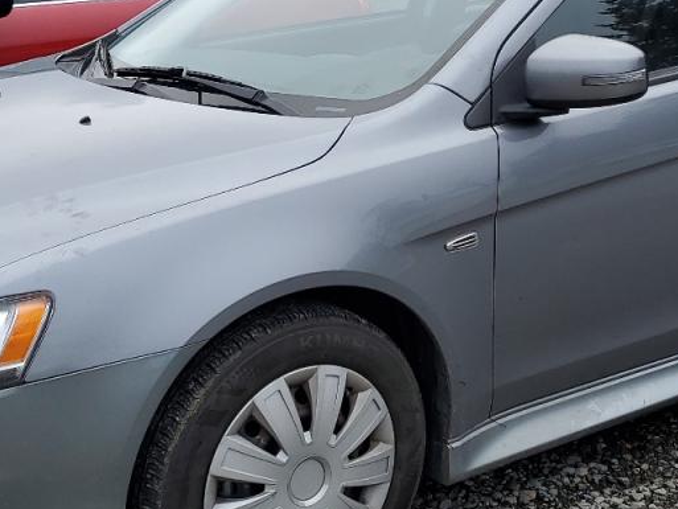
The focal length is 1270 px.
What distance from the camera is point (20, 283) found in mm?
2408

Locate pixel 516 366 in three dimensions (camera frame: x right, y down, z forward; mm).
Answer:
(426, 270, 3047)

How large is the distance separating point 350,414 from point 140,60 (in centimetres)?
138

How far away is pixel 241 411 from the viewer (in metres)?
2.59

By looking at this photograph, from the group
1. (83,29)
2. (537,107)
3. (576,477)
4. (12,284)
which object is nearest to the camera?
(12,284)

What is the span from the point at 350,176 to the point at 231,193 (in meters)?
0.27

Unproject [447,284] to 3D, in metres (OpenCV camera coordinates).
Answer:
(0.25, 0.07, 2.86)

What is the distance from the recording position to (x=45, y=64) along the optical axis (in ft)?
13.0

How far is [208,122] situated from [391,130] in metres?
0.44

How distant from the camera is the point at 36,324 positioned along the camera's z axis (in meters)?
2.40

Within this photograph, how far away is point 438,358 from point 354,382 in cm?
25

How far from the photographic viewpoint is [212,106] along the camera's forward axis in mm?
3104

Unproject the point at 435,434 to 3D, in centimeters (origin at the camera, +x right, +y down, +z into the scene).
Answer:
(23, 42, 301)

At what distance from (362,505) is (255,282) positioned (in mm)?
621

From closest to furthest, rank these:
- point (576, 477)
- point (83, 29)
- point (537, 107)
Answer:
point (537, 107), point (576, 477), point (83, 29)

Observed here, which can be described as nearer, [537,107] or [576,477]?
[537,107]

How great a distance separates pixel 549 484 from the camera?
11.4ft

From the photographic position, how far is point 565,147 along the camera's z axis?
301cm

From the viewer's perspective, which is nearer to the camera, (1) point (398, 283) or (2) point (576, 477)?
(1) point (398, 283)

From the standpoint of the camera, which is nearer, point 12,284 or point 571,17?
point 12,284

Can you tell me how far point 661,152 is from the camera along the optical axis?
3.18 m

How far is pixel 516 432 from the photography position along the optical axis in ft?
10.1

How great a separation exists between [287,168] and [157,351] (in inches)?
19.8
